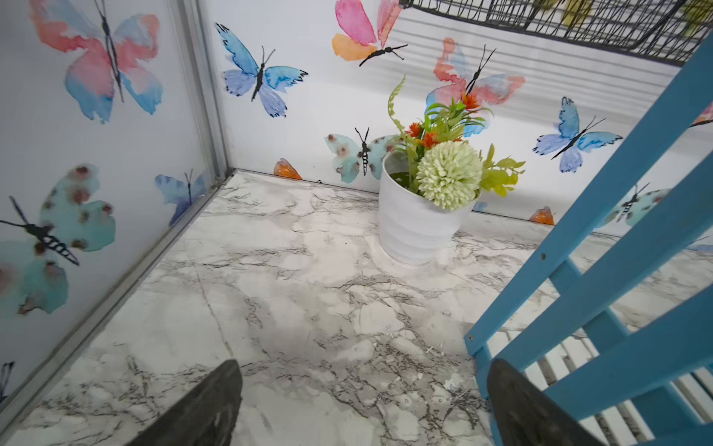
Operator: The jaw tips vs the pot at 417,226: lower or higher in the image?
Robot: The jaw tips are lower in the image.
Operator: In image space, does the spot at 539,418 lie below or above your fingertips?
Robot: In the photo, the spot at 539,418 is below the fingertips.
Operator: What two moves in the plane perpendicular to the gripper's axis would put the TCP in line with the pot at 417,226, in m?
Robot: The gripper should go 0.069 metres to the right and 0.047 metres down.
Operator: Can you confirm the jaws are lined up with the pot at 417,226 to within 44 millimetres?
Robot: no
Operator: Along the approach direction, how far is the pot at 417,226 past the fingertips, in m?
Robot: About 0.204 metres along the axis.
